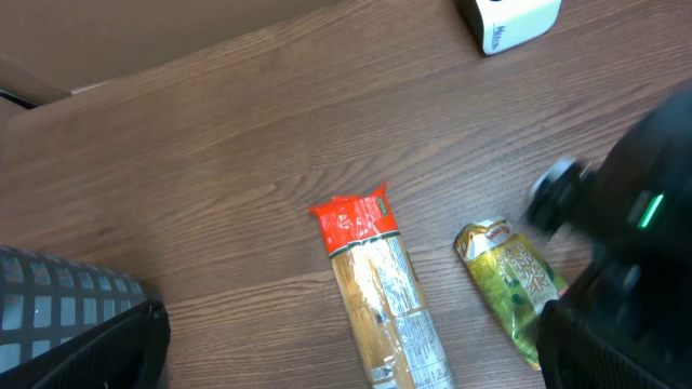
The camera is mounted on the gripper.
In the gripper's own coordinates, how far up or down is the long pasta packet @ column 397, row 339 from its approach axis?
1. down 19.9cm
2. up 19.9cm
1. down 19.9cm
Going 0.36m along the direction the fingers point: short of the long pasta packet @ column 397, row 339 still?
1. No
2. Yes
1. No
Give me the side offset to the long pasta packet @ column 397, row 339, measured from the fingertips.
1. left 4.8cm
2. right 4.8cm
2. right 4.8cm
